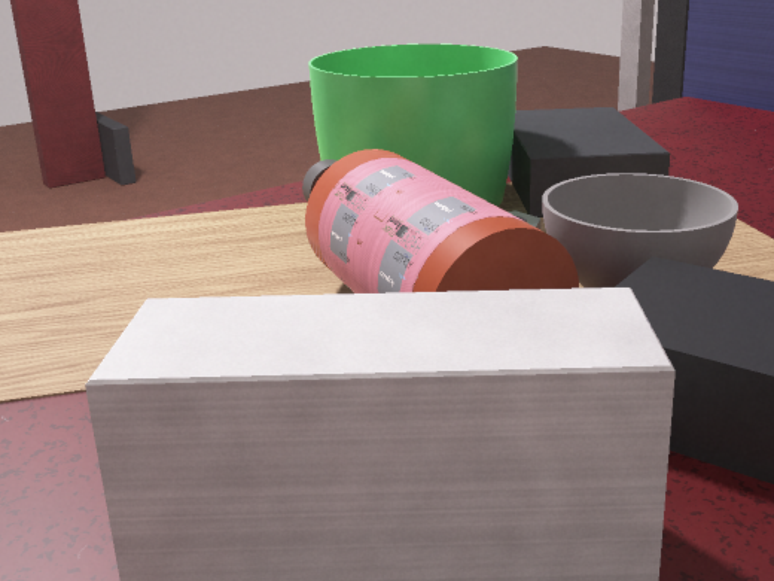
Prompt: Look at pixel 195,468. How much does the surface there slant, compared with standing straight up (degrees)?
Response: 0

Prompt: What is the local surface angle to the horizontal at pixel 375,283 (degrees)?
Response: 88

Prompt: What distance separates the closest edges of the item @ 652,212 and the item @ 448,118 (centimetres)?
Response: 8.1

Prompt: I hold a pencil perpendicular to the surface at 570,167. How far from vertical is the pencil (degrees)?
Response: 90

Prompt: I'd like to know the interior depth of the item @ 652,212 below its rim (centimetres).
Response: 3.8

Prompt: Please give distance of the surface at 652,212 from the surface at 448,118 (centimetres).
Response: 12.6

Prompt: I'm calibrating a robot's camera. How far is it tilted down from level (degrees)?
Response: 24

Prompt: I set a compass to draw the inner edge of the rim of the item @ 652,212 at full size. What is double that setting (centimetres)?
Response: 8.6

